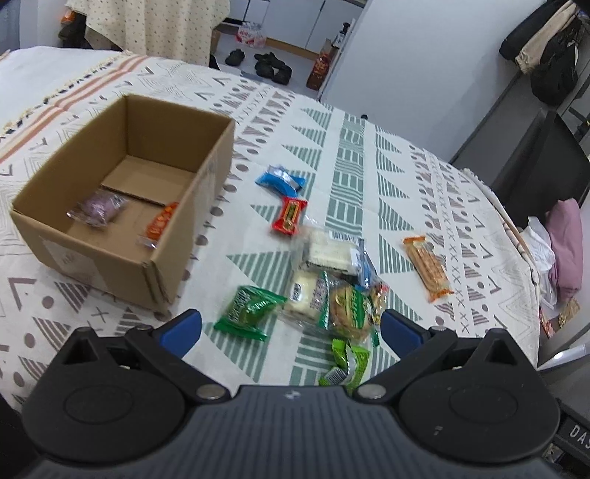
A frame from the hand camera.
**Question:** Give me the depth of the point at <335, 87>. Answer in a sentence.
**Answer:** From the viewpoint of this photo, the point at <335, 87> is 1358 mm away.

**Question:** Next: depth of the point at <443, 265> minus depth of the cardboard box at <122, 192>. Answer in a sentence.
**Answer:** The offset in depth of the point at <443, 265> relative to the cardboard box at <122, 192> is 124 mm.

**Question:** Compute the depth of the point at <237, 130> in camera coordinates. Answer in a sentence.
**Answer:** The z-distance from the camera to the point at <237, 130> is 429 mm.

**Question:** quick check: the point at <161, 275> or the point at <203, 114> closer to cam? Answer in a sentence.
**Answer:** From the camera's viewpoint, the closer of the point at <161, 275> and the point at <203, 114> is the point at <161, 275>.

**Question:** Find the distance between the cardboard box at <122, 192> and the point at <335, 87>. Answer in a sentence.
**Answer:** The real-world distance between the cardboard box at <122, 192> and the point at <335, 87> is approximately 1442 mm.

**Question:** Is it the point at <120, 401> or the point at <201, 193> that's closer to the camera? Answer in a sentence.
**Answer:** For the point at <120, 401> versus the point at <201, 193>, closer to the camera is the point at <120, 401>.

